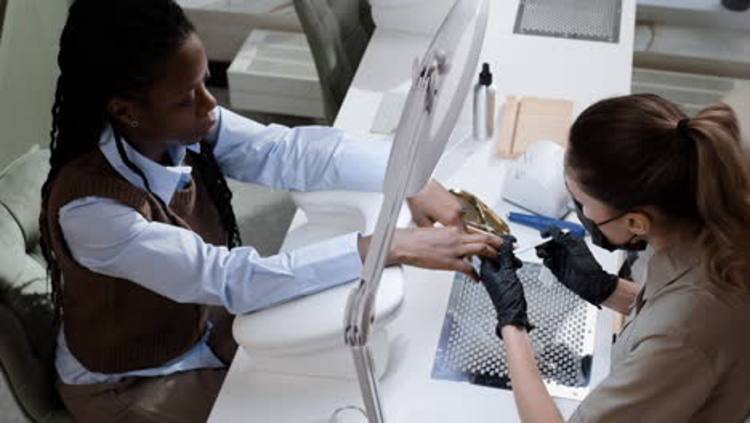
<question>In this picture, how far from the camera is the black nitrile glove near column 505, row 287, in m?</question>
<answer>2.33</answer>
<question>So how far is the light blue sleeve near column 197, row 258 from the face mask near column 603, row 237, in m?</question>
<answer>0.69</answer>
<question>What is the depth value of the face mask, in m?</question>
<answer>2.24</answer>
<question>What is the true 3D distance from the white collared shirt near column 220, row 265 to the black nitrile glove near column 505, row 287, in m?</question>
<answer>0.49</answer>
